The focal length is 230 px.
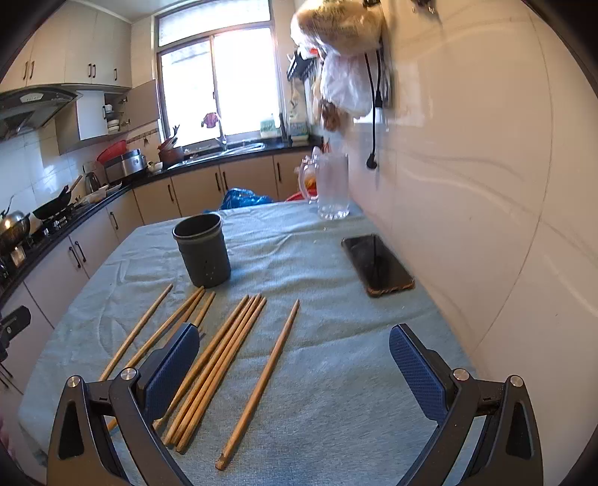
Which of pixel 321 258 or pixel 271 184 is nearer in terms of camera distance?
pixel 321 258

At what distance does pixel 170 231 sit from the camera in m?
0.581

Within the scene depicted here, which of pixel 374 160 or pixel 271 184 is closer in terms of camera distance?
pixel 374 160

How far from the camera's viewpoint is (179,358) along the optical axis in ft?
0.284

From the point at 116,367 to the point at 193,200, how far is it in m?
1.465

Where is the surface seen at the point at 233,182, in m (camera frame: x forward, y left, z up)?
(1.459, 0.415, 0.517)

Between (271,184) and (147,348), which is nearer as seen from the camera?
(147,348)

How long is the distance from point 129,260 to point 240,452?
0.508 metres

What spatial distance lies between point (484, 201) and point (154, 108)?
237.1 cm

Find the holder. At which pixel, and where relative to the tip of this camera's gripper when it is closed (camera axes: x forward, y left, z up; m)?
(203, 250), offset (0.196, 0.137, 0.048)

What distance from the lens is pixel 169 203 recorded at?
4.834 feet

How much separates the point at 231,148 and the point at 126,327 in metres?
1.806

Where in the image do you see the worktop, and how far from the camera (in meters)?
(336, 411), 0.184 meters

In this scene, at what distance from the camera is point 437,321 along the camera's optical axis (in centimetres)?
25.8

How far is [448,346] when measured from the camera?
8.72 inches

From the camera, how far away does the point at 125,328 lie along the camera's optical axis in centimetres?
28.3

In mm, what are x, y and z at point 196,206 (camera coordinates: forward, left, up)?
(1513, 704, 374)

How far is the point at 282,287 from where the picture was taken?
351 mm

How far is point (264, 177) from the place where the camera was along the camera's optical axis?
146.9 centimetres
